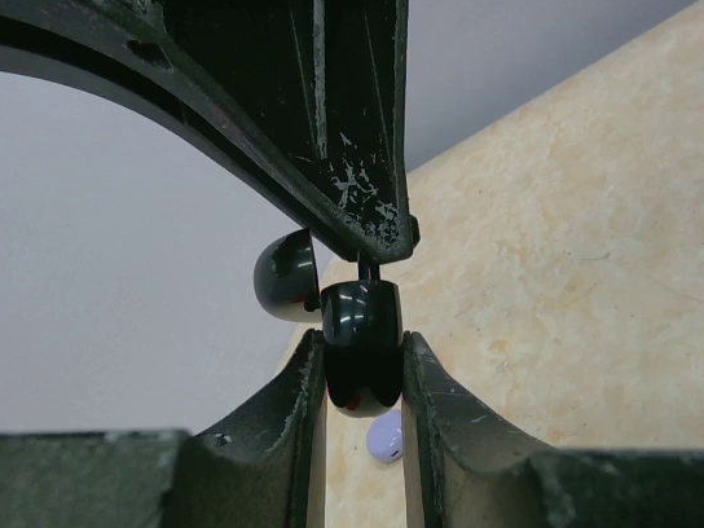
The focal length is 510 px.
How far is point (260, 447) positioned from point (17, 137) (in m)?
0.73

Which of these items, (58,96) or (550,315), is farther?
(58,96)

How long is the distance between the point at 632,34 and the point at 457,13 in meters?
0.24

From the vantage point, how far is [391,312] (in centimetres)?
12.3

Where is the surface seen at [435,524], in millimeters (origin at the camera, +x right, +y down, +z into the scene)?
(13, 41, 78)

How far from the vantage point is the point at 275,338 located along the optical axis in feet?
2.64

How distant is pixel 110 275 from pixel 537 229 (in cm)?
53.7

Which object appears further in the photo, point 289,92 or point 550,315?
point 550,315

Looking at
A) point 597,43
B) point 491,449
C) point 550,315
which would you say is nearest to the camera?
point 491,449

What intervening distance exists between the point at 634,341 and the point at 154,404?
0.57m

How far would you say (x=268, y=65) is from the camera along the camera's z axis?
12.3 centimetres

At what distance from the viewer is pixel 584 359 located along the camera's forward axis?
0.37 meters

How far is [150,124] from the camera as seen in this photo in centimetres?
77.2

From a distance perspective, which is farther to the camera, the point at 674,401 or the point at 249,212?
the point at 249,212

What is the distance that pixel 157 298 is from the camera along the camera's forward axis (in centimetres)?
70.5

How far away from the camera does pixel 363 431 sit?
1.700ft

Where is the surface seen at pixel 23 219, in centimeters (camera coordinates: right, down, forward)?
(-40.2, -5.4, 62.8)

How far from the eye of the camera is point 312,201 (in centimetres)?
13.1

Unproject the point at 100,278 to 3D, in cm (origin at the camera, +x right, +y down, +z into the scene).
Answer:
(-32.8, 2.0, 66.5)

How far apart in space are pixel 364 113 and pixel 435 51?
72.7 cm

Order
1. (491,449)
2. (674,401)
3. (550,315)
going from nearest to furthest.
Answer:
(491,449) < (674,401) < (550,315)

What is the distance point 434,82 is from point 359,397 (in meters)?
0.79

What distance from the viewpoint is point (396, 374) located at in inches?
4.89
